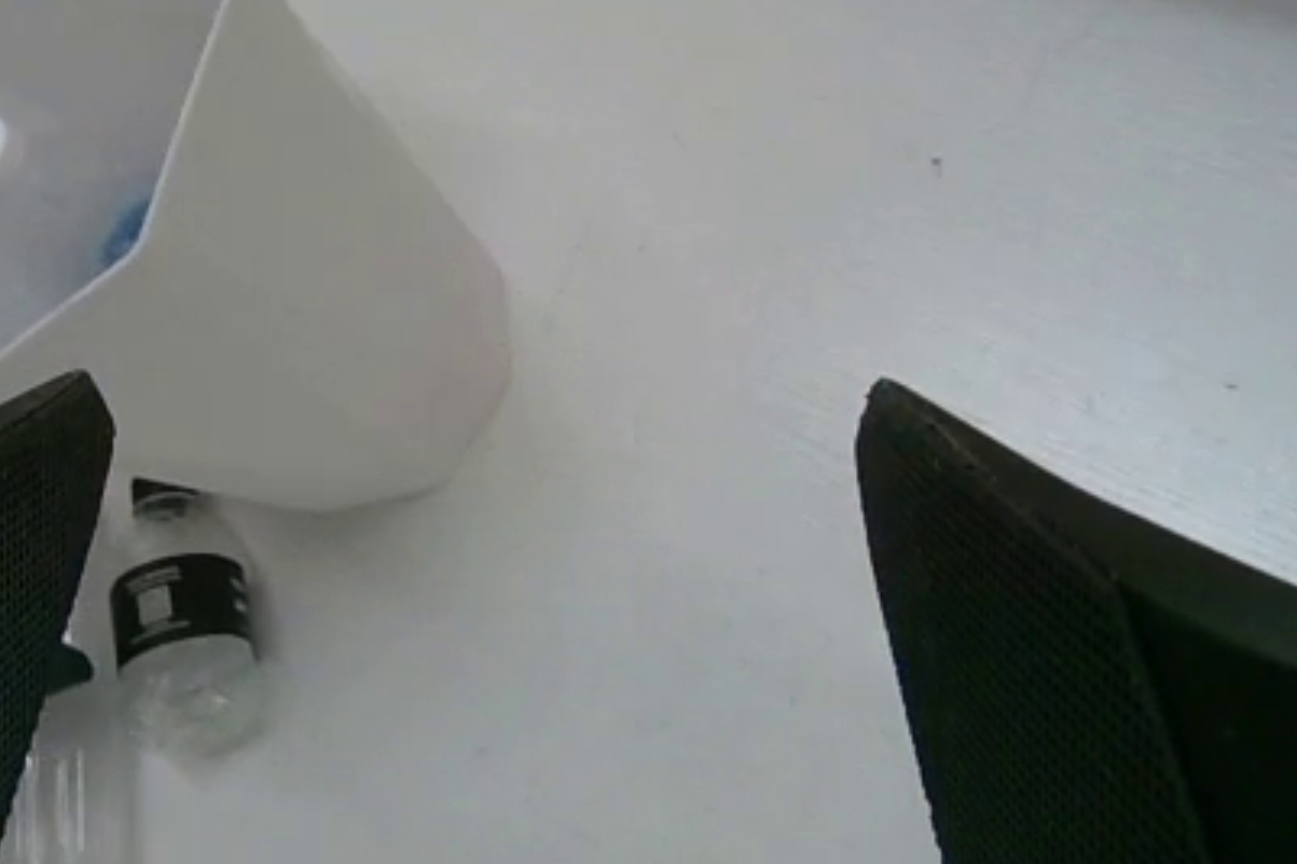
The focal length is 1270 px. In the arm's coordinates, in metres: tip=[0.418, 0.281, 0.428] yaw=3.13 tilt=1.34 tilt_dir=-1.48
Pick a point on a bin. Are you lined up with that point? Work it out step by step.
Bin: pixel (321, 279)
Where the gripper would land if lowered straight down: (918, 719)
Error right in the picture ~ -0.165 m
Error up in the picture ~ 0.133 m
Picture right, in the arm's axes = (cos(yaw), sin(yaw)) = (cos(3.13), sin(3.13)) = (-1.000, 0.012)
Picture up, in the arm's axes = (-sin(yaw), cos(yaw)) = (-0.012, -1.000)
Move = error right * picture right + error up * picture up = -0.165 * (-1.000, 0.012) + 0.133 * (-0.012, -1.000) = (0.163, -0.135) m
Target = tip + move = (0.418, 0.281) + (0.163, -0.135) = (0.581, 0.146) m
Distance to move = sqrt(0.163**2 + (-0.135)**2) = 0.212 m
Lined up (within 0.02 m)? 0.212 >= 0.02, so no
